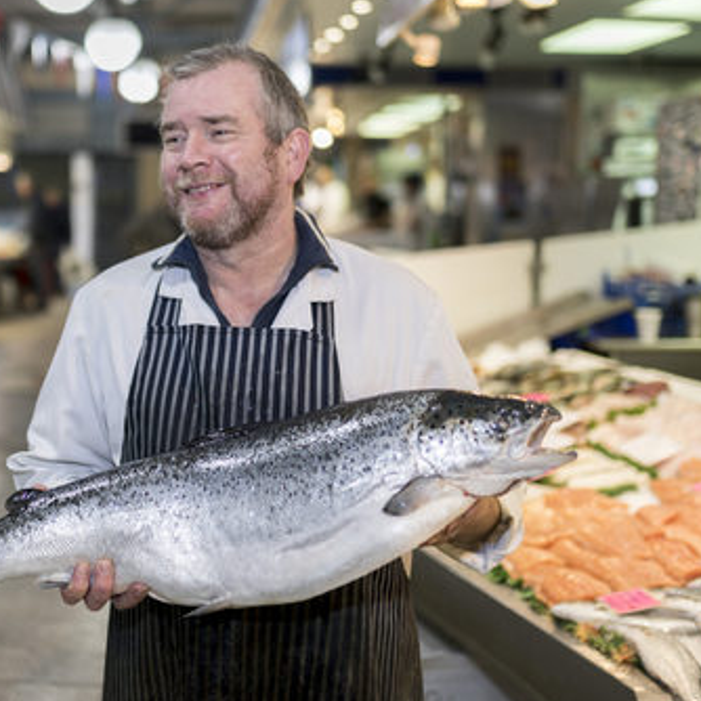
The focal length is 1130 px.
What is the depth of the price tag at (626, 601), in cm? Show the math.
Opposite edges: (603, 605), (657, 597)
Real size ≈ 16.2 cm
Apparent size = √((657 - 603)² + (605 - 597)²) = 55 px
Depth = focal length · real size / apparent size = 1130 · 16.2 / 55 = 332.8 cm
